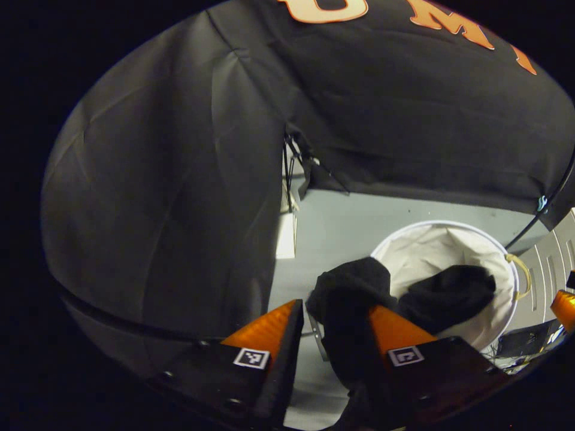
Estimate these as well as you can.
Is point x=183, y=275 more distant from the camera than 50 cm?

no

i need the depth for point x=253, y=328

The estimated depth of point x=253, y=328 from the camera is 10.5 cm.

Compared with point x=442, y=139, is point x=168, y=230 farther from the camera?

no

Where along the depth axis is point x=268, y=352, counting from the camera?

The camera depth at point x=268, y=352 is 7.5 cm.

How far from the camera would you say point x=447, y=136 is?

The camera sees point x=447, y=136 at a depth of 43.1 cm.

